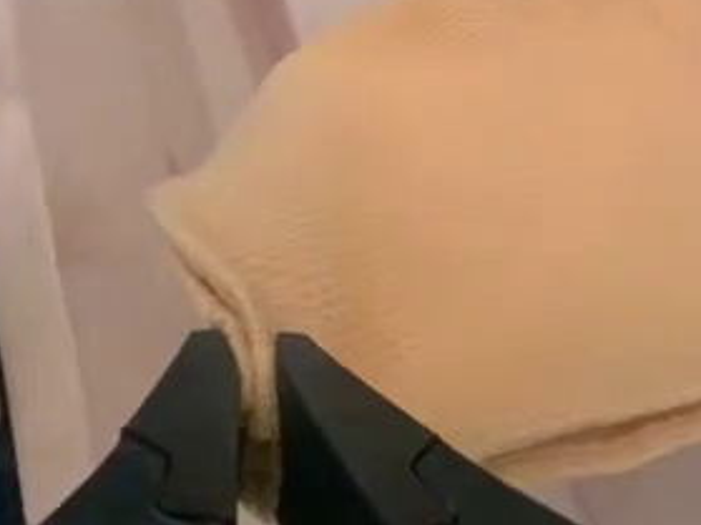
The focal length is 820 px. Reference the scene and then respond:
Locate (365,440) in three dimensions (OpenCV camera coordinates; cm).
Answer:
(0.1, 1.6, 7.6)

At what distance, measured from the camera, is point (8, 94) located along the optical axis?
38.3 cm

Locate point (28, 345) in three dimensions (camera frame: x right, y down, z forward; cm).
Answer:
(-15.1, 4.0, 36.4)

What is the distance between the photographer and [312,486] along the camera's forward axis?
3.13 inches

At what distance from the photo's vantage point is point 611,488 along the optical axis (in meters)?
0.284

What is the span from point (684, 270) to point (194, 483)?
0.203 metres

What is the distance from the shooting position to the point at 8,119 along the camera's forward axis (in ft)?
1.251

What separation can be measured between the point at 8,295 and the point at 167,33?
14.6 centimetres

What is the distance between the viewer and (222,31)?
34.7 centimetres

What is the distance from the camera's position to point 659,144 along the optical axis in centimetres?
25.2

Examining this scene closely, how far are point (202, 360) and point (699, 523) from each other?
23.1 centimetres

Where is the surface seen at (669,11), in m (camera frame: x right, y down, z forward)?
(0.096, -0.078, 0.270)

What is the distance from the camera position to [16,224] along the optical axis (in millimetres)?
373

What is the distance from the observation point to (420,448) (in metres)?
0.075

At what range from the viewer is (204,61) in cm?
34.8

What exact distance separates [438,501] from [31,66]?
14.68 inches

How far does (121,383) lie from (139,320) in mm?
29
